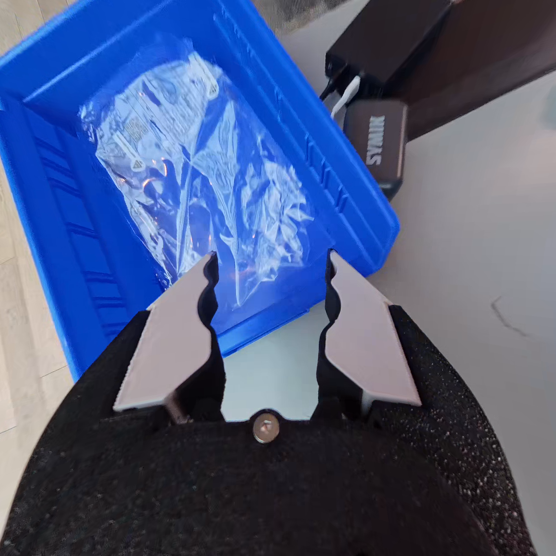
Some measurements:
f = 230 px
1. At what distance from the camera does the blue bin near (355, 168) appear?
The range from the camera to the blue bin near (355, 168) is 13.4 cm.
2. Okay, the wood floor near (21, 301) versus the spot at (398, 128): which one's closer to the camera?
Looking at the wood floor near (21, 301) and the spot at (398, 128), the camera sits closer to the spot at (398, 128).
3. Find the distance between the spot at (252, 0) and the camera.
In camera coordinates, the spot at (252, 0) has a depth of 112.0 cm.
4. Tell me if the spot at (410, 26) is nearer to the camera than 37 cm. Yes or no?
Yes
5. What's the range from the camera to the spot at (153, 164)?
The spot at (153, 164) is at a depth of 23.0 cm.
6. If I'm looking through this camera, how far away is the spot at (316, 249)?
The estimated depth of the spot at (316, 249) from the camera is 21.9 cm.
